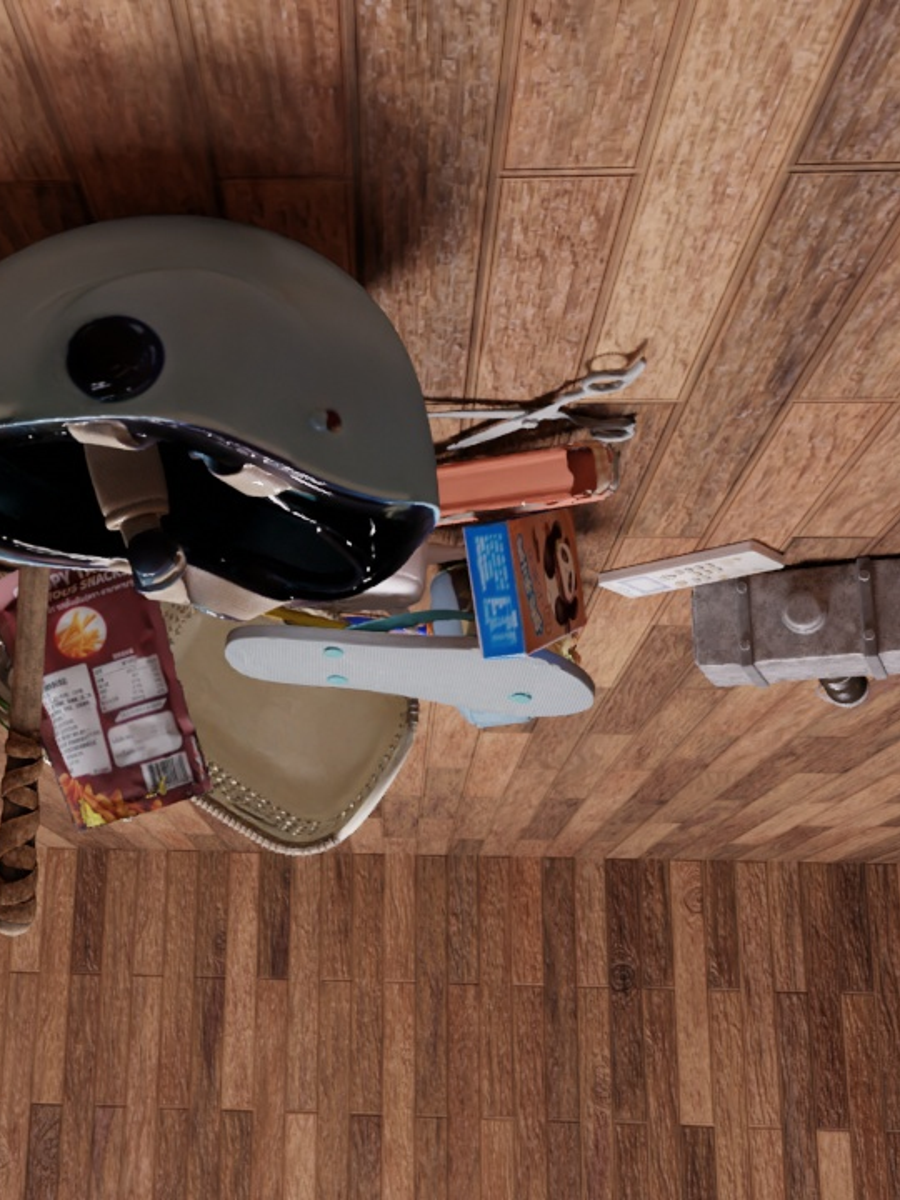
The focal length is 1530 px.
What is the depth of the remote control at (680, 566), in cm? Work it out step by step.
Opposite edges: (602, 588), (779, 551)
Physical size across the view ≈ 14.2 cm
Size in pixels = √((779 - 602)² + (588 - 551)²) = 181 px
Depth = focal length · physical size / size in pixels = 1530 · 14.2 / 181 = 120.0 cm
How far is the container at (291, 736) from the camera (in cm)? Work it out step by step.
Opposite edges: (162, 613), (417, 723)
Physical size across the view ≈ 22.3 cm
Size in pixels = √((417 - 162)² + (723 - 613)²) = 278 px
Depth = focal length · physical size / size in pixels = 1530 · 22.3 / 278 = 122.7 cm
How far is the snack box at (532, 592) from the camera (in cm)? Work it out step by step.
Opposite edges: (515, 517), (538, 650)
Physical size across the view ≈ 9.1 cm
Size in pixels = √((538 - 515)² + (650 - 517)²) = 135 px
Depth = focal length · physical size / size in pixels = 1530 · 9.1 / 135 = 103.1 cm
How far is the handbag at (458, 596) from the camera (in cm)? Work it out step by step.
Opposite edges: (440, 565), (574, 661)
Physical size across the view ≈ 13.4 cm
Size in pixels = √((574 - 440)² + (661 - 565)²) = 165 px
Depth = focal length · physical size / size in pixels = 1530 · 13.4 / 165 = 124.3 cm
